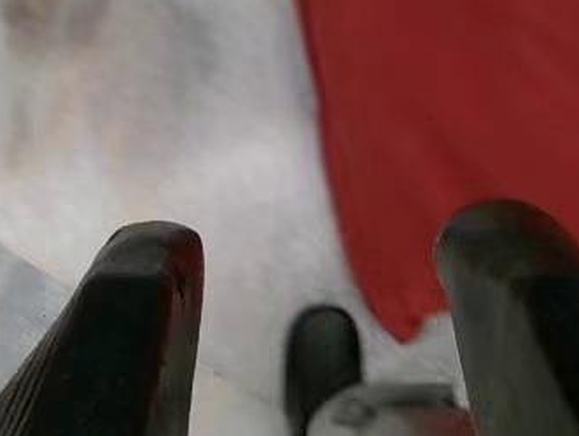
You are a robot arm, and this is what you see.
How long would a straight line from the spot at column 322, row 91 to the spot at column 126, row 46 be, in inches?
7.3 inches
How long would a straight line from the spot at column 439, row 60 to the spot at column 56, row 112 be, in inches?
14.0 inches
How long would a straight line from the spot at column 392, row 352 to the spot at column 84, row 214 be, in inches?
11.8 inches
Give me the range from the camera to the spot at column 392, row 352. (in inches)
24.9 inches
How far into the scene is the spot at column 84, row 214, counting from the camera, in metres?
0.629 metres
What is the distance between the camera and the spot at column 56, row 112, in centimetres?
62.9 centimetres
